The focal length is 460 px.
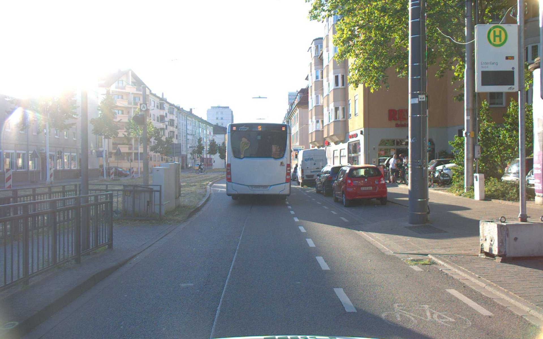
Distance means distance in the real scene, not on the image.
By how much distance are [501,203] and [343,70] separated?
28168 millimetres

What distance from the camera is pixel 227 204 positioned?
58.9 ft

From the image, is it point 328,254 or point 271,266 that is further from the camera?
point 328,254

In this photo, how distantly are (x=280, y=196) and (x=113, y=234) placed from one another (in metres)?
11.0

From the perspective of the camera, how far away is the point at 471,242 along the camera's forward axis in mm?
8502

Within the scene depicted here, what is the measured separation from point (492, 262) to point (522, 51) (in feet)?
10.7

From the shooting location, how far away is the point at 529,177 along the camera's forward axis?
747 cm

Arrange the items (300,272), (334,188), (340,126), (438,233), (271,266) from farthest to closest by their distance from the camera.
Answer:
1. (340,126)
2. (334,188)
3. (438,233)
4. (271,266)
5. (300,272)

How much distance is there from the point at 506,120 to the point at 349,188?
10077mm

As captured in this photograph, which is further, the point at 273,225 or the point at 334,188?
the point at 334,188

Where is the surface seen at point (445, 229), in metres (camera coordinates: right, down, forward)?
(3.82, 1.34, 10.27)

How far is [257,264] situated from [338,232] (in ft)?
13.0

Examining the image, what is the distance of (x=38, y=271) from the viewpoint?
5945mm

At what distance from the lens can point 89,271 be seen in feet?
19.9

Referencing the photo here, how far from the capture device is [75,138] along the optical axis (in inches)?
2265

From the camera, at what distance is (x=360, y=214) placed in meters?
14.2

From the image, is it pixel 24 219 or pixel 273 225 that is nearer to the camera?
pixel 24 219

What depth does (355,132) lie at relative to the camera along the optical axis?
37.3 m

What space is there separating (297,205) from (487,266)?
1113 cm

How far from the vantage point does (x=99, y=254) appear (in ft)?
24.4

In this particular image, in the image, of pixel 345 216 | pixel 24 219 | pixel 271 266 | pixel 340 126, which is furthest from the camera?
pixel 340 126

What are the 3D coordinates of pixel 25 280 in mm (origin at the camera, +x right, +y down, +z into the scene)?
(-2841, 1228, 5182)

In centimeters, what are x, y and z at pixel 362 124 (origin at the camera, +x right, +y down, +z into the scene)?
(660, -309, 3484)
